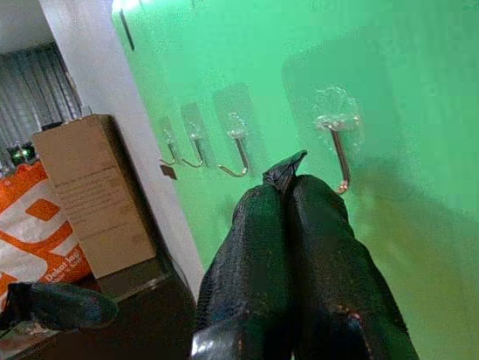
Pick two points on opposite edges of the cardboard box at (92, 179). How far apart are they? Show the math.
Actual span ≈ 38.8 cm
Edge pixels: (70, 123), (127, 266)
Span in pixels = sqrt((127 - 70)^2 + (266 - 123)^2) = 154 px
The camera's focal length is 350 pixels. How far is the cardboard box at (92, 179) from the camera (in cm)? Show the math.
Distance from the camera = focal length * actual span / span in pixels = 350 * 38.8 / 154 = 88.2 cm
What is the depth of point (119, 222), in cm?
89.3
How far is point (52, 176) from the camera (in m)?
0.854
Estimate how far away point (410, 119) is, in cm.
9.9
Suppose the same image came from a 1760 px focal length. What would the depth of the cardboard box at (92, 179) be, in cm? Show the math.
Distance from the camera = focal length * actual span / span in pixels = 1760 * 38.8 / 154 = 443.4 cm
